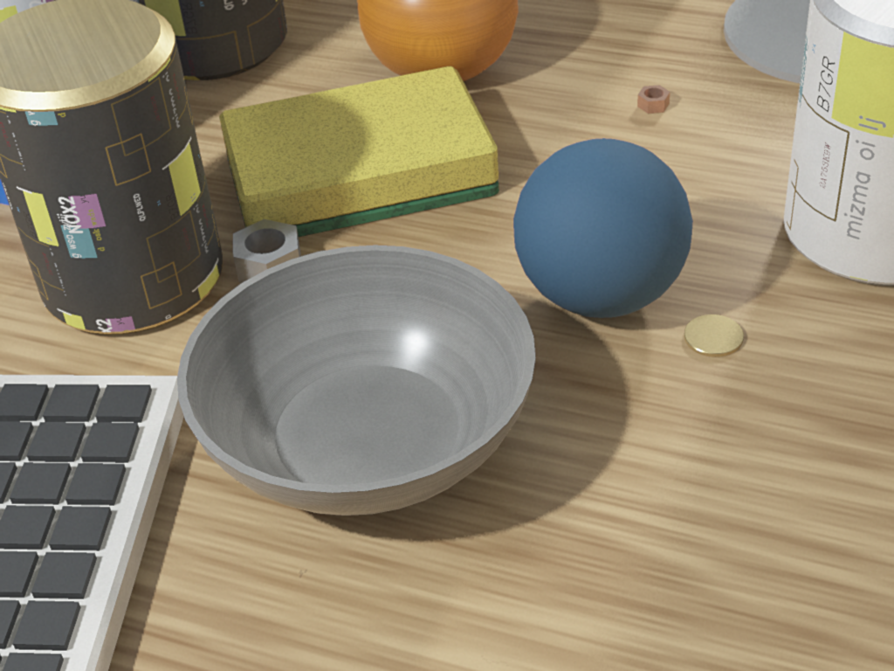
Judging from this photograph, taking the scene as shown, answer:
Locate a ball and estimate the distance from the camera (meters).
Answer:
(602,228), 0.488 meters

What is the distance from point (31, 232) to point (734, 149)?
0.975ft

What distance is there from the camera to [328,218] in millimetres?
582

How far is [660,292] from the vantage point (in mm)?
510

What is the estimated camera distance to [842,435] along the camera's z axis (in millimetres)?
481

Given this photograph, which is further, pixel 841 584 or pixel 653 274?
pixel 653 274

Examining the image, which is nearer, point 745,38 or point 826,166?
point 826,166

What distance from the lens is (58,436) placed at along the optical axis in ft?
1.580

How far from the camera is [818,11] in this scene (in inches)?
19.22

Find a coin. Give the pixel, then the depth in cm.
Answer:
(713, 335), 52.0 cm

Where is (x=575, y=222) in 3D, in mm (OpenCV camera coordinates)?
(45, -40, 491)

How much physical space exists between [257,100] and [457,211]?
0.134 m

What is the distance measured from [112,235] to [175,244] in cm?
2.6

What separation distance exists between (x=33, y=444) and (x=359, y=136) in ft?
0.641

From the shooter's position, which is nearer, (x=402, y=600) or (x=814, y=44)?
(x=402, y=600)

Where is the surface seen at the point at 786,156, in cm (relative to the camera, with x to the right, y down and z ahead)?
(14.6, -7.7, 60.4)

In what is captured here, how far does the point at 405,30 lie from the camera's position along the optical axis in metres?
0.622

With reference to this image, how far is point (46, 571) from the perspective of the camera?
43.7 cm

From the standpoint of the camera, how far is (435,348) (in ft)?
1.680
